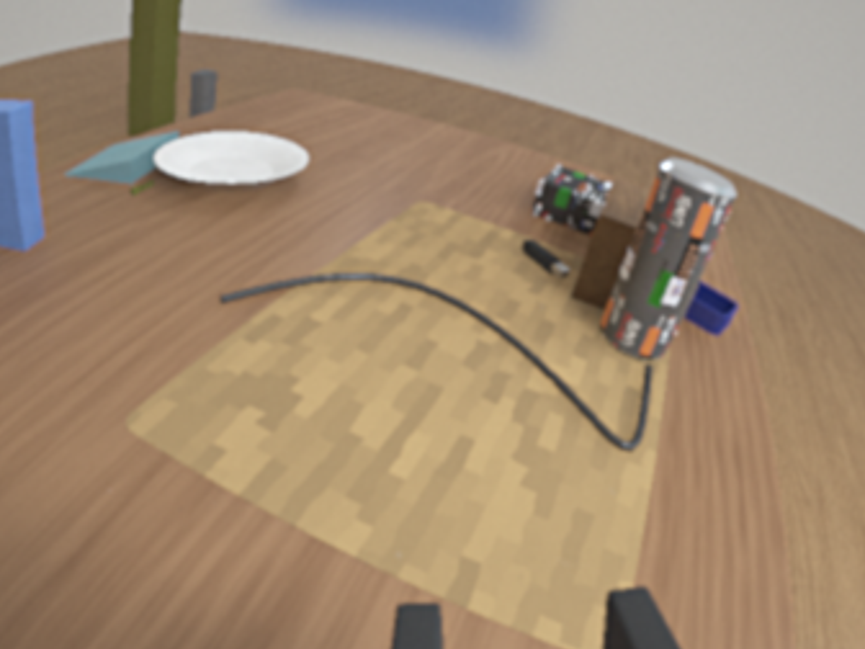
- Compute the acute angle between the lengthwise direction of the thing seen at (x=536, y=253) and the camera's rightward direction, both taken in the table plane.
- 59 deg
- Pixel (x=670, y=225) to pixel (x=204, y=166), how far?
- 43 centimeters
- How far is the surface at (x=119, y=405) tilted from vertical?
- 90 deg
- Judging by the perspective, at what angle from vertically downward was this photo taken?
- 57 deg
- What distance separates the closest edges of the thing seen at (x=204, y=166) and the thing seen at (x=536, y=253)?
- 21 centimeters
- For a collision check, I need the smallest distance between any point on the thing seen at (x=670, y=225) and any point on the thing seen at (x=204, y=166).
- 30 centimeters
